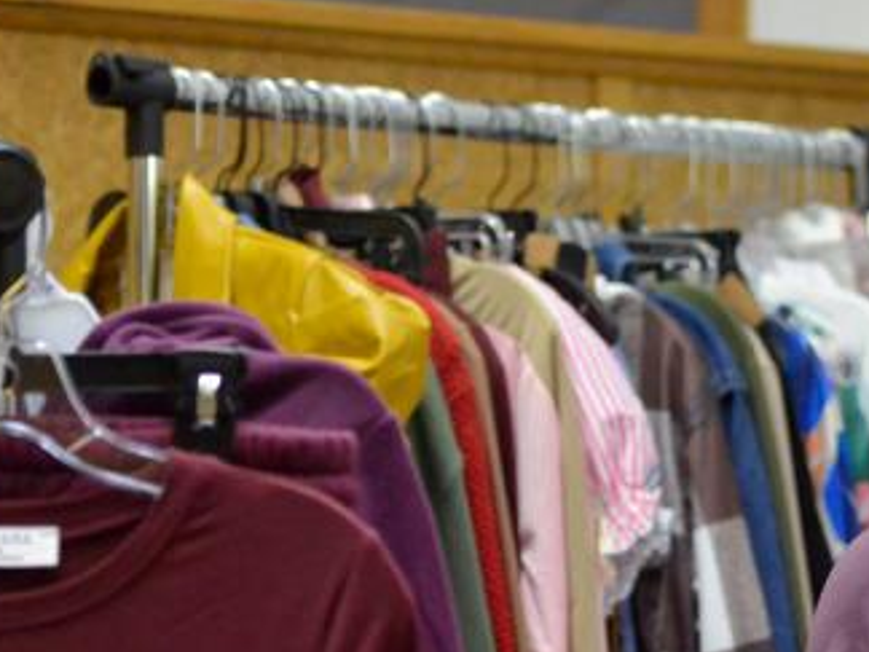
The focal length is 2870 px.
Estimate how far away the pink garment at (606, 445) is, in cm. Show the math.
Endpoints: (516, 268), (612, 602)
Physical size ≈ 30.5 cm
Size in the image = √((612 - 516)² + (602 - 268)²) = 348 px
Depth = focal length · physical size / size in the image = 2870 · 30.5 / 348 = 251.5 cm
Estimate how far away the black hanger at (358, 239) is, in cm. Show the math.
Endpoints: (272, 211), (437, 267)
Physical size ≈ 15.0 cm
Size in the image = √((437 - 272)² + (267 - 211)²) = 174 px
Depth = focal length · physical size / size in the image = 2870 · 15.0 / 174 = 247.4 cm
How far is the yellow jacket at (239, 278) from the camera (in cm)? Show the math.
Endpoints: (86, 234), (431, 354)
Physical size ≈ 28.9 cm
Size in the image = √((431 - 86)² + (354 - 234)²) = 365 px
Depth = focal length · physical size / size in the image = 2870 · 28.9 / 365 = 227.2 cm
